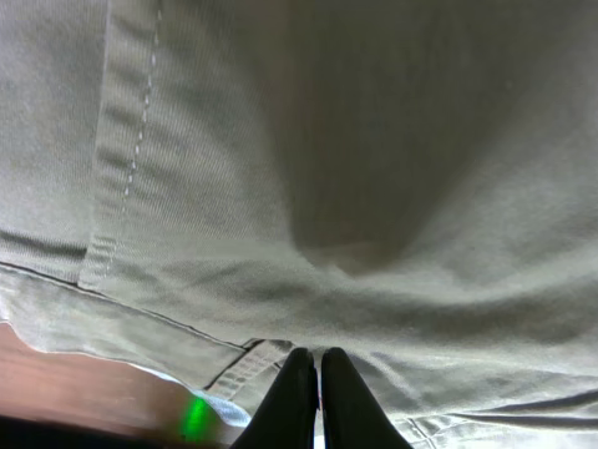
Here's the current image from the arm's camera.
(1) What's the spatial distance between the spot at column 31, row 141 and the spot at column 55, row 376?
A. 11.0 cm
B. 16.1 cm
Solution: B.
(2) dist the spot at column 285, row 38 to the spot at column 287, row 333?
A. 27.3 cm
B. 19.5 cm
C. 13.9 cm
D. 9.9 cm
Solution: D.
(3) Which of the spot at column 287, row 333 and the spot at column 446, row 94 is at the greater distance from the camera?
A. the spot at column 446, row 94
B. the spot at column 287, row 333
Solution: B.
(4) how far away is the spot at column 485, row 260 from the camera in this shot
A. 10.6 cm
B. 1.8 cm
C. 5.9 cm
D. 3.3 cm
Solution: A.
